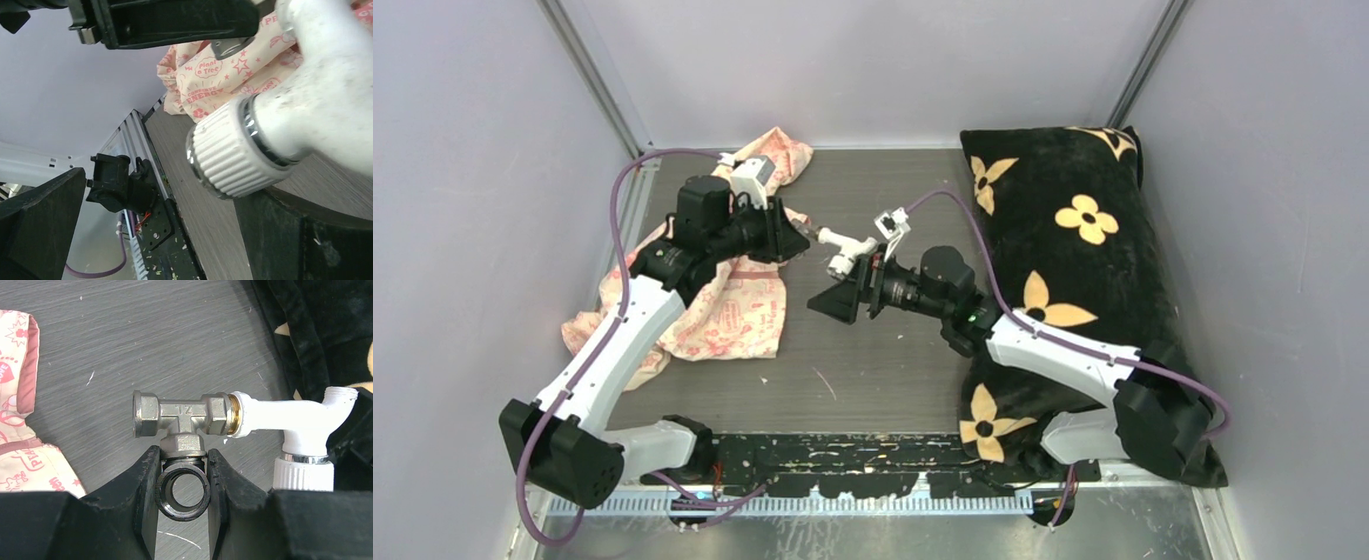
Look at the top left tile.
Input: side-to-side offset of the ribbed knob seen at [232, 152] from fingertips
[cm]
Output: right: 2.6 cm
